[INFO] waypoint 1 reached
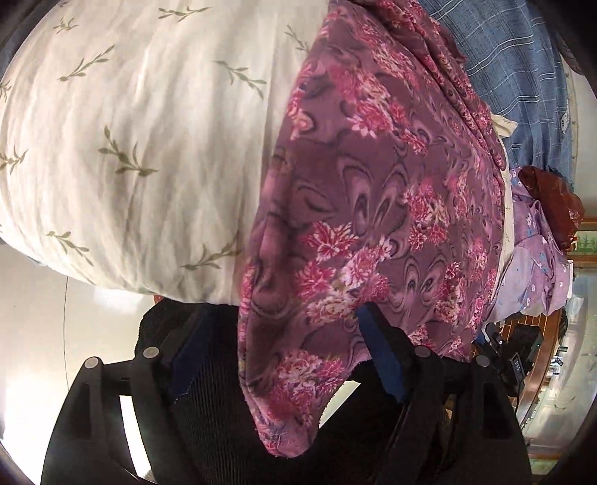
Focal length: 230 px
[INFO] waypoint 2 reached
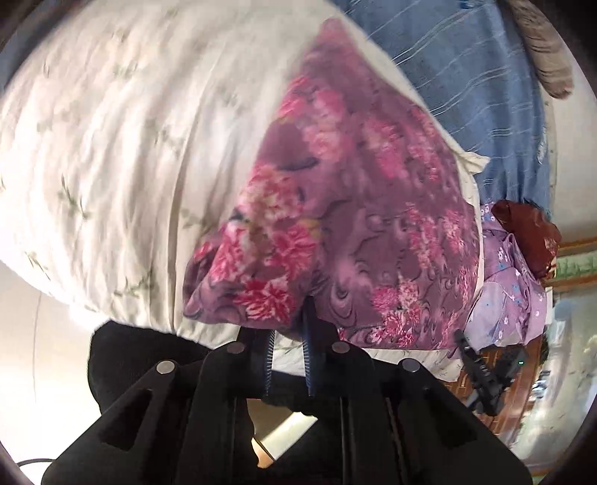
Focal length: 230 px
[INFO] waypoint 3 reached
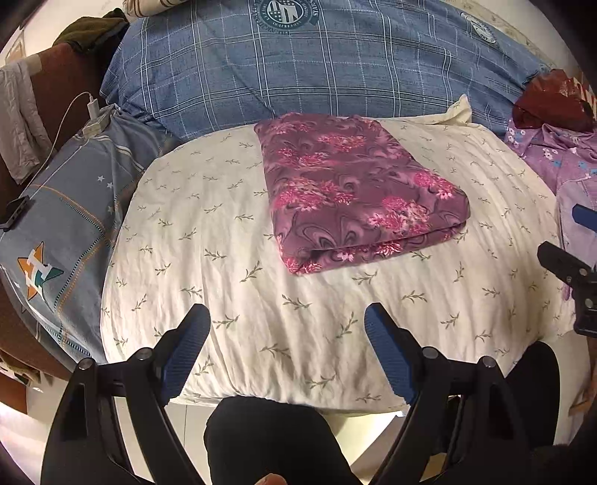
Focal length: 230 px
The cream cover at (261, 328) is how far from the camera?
17.9 cm.

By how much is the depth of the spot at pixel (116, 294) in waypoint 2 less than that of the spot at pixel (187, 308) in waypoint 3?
9.7 cm.

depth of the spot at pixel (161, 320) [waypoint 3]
19.0 cm.

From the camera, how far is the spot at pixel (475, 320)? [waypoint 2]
37.2 cm.

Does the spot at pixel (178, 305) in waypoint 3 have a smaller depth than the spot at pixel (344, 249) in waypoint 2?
Nope.

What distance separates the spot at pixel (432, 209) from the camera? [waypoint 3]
19.9 cm.

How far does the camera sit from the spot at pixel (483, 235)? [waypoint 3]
19.9 cm.

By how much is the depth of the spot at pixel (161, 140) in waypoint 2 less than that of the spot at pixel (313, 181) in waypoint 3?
13.1 cm.

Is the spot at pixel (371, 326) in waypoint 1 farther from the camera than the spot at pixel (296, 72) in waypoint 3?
Nope.

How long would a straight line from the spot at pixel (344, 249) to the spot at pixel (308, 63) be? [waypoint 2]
13.9 cm.

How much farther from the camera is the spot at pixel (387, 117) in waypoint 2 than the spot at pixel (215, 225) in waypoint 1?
7.6 cm.

